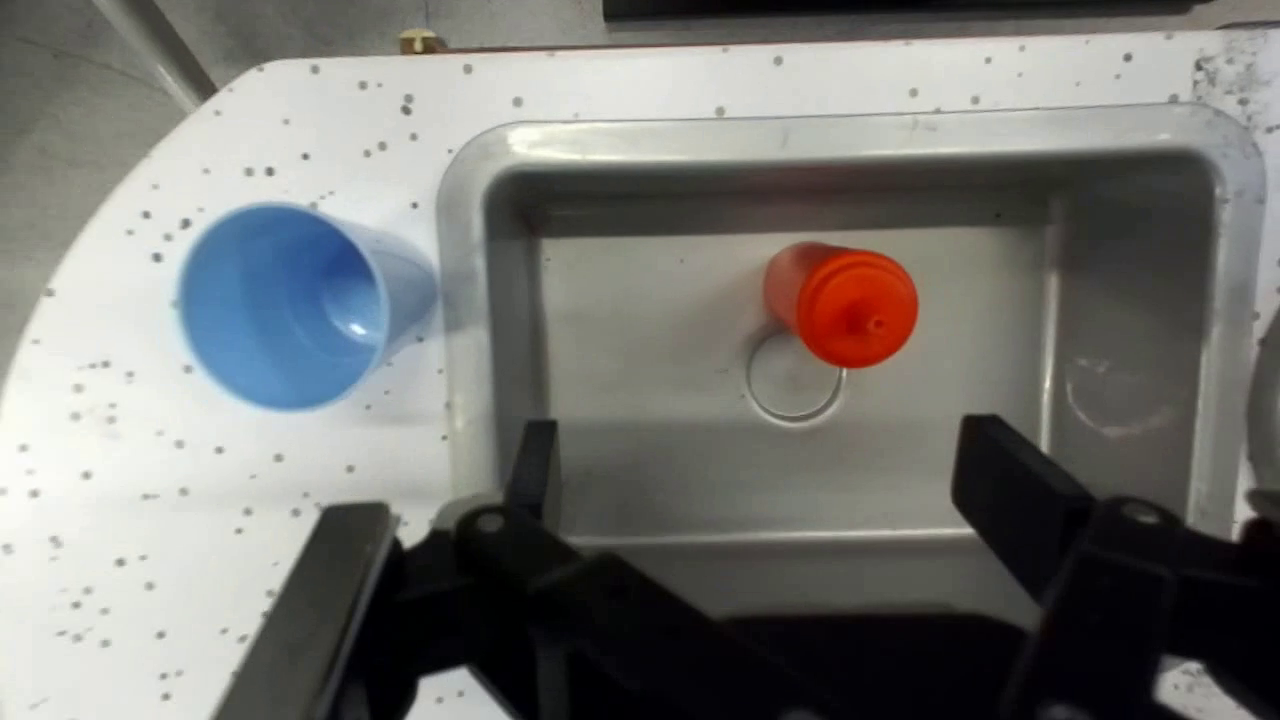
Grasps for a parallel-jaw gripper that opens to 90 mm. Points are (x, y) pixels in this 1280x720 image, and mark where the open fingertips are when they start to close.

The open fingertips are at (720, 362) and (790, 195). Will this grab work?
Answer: No

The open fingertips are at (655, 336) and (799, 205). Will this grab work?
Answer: No

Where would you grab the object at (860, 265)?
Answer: [[805, 388], [864, 218]]

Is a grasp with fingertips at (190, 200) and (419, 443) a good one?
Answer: Yes

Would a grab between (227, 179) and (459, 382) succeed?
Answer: Yes

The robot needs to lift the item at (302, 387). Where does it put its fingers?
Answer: [[305, 166], [365, 431]]

